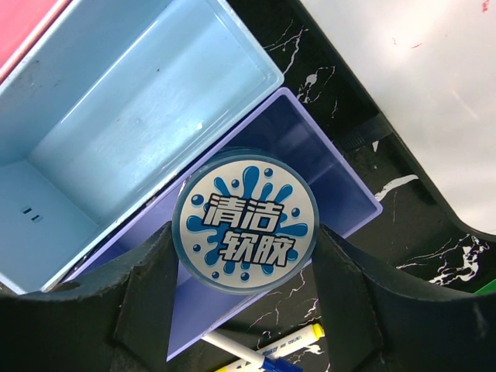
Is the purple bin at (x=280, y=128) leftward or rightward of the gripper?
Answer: Right.
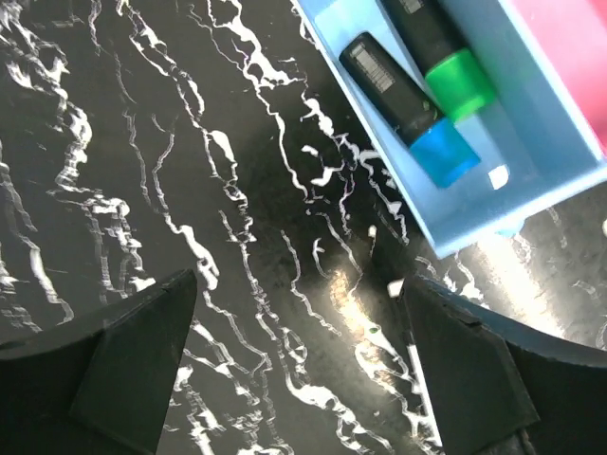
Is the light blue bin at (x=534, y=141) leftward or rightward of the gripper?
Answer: Right.
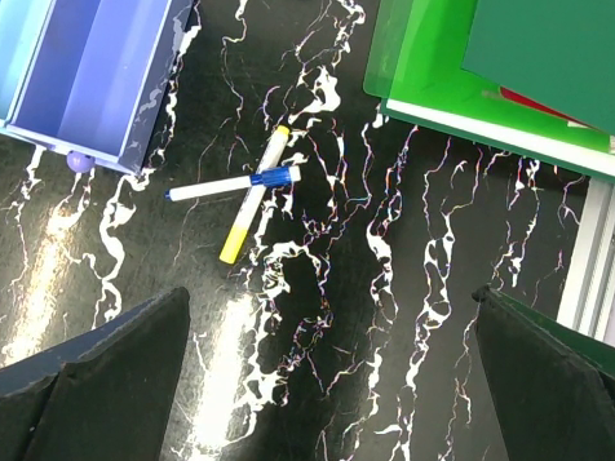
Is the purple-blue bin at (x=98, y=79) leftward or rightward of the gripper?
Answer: Left.
